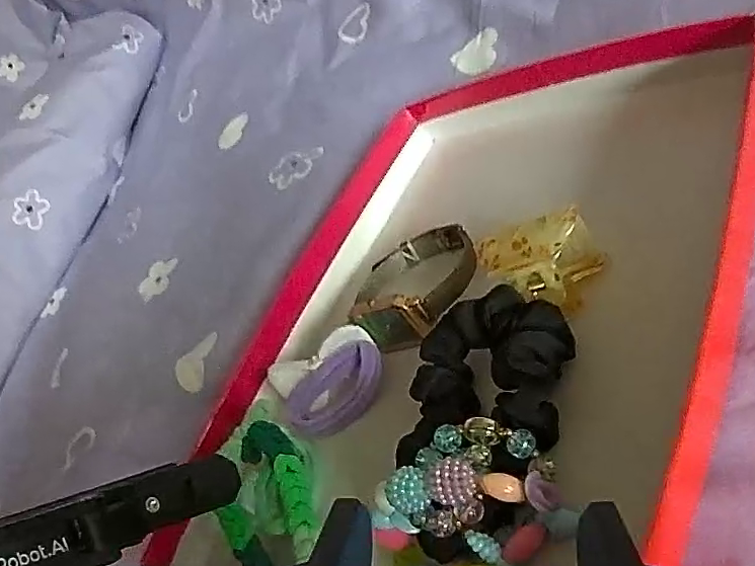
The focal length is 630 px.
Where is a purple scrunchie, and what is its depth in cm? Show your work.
Position in the image: (353, 370)
Endpoints: (317, 367), (360, 416)
Apparent span = sqrt((360 - 317)^2 + (416 - 367)^2) = 65 px
Real span ≈ 2.8 cm
Depth = focal length * real span / apparent span = 630 * 2.8 / 65 = 27.1 cm
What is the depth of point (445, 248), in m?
0.282
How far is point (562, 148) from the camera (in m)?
0.275
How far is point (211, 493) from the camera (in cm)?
20.2
